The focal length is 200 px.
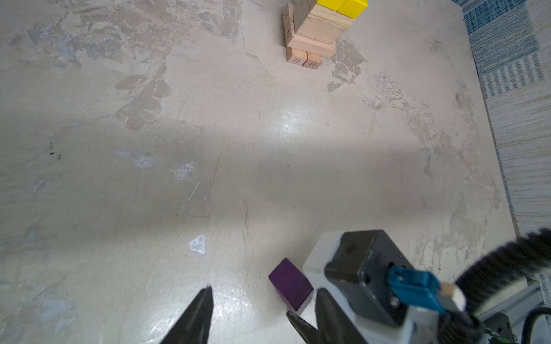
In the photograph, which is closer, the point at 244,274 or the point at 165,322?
the point at 165,322

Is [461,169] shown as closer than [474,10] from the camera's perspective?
Yes

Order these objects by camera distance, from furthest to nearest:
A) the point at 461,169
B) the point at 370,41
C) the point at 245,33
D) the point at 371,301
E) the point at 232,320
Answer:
the point at 461,169
the point at 370,41
the point at 245,33
the point at 232,320
the point at 371,301

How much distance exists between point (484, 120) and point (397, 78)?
337mm

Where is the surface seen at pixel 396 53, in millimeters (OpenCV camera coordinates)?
(242, -225, 412)

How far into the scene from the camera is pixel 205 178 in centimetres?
21.0

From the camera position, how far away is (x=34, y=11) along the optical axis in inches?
6.38

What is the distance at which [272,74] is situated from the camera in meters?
0.267

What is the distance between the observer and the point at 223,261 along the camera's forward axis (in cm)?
20.7

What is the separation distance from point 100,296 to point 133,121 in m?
0.144

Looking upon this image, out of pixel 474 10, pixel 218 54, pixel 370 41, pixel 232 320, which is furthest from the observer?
pixel 474 10

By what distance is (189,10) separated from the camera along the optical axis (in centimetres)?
22.7

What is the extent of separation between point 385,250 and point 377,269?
10 mm

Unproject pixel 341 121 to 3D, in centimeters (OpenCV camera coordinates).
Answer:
(9.9, -7.3, 31.3)

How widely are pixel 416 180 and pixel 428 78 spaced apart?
0.772ft

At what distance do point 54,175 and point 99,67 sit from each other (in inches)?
3.94

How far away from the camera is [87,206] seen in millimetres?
163

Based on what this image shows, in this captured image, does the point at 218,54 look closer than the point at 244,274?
No

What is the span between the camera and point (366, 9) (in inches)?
15.29

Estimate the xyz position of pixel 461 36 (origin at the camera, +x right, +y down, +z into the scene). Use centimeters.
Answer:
(50.9, -34.9, 57.0)

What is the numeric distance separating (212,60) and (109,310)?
0.814 ft

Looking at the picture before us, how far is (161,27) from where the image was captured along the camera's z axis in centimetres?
21.0

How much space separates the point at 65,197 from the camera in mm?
158
